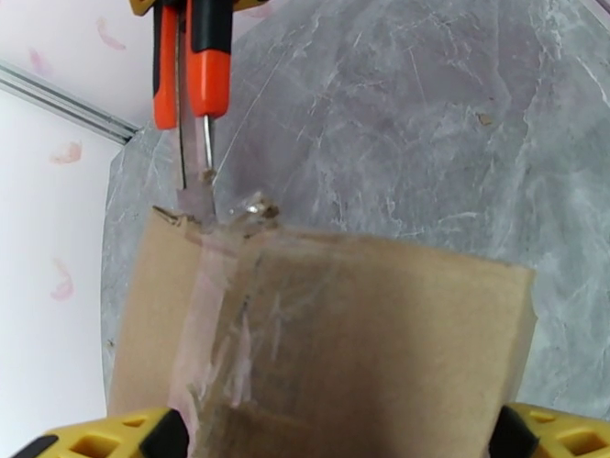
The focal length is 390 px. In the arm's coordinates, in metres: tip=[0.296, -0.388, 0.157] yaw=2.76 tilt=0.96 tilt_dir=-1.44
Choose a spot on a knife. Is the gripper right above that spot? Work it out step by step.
Knife: pixel (208, 63)
Where the gripper would land: (483, 385)
Error right in the image ≈ -0.022 m
Error up in the image ≈ 0.098 m
Image right, in the arm's axes = (cos(yaw), sin(yaw)) = (cos(2.76), sin(2.76)) = (-0.928, 0.372)
Image up, in the arm's axes = (-sin(yaw), cos(yaw)) = (-0.372, -0.928)
Move = error right * image right + error up * image up = -0.022 * (-0.928, 0.372) + 0.098 * (-0.372, -0.928) = (-0.016, -0.099) m
Goal = tip + move = (0.296, -0.388) + (-0.016, -0.099) = (0.280, -0.487) m
Length of the move = sqrt((-0.016)^2 + (-0.099)^2) = 0.100 m
Lined up (within 0.02 m)? 0.100 >= 0.02, so no
